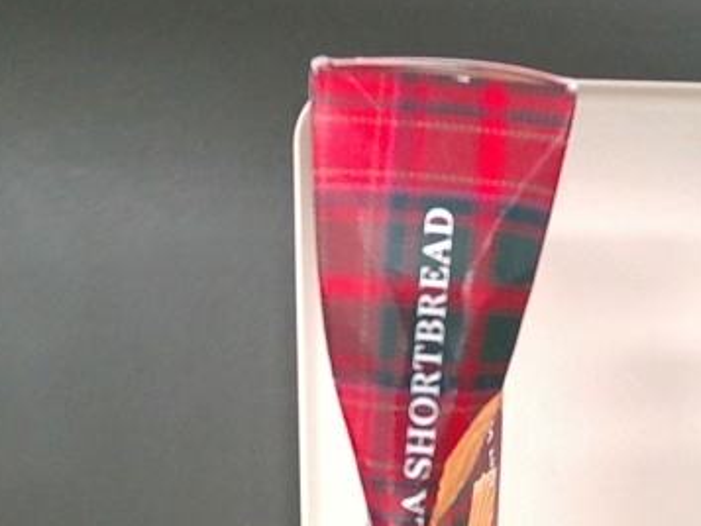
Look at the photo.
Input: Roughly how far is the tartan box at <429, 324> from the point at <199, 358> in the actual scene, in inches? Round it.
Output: 12
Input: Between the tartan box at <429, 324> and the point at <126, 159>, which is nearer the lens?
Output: tartan box at <429, 324>
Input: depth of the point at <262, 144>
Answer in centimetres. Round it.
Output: 41
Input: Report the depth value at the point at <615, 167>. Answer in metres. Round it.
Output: 0.39
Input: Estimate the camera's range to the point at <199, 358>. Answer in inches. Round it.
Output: 16
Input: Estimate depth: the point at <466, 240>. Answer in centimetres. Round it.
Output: 11
